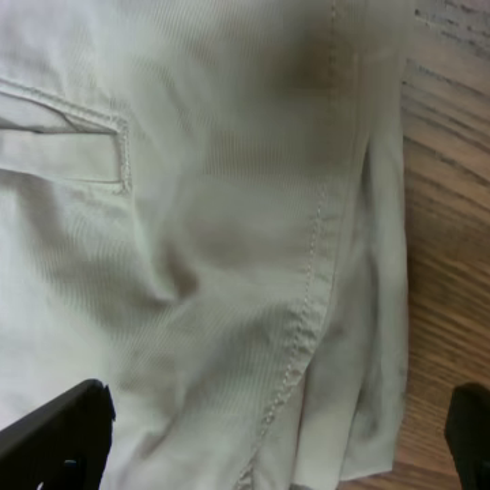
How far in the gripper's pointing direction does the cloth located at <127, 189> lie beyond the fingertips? around 8.6 cm
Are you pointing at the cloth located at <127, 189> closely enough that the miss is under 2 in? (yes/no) no
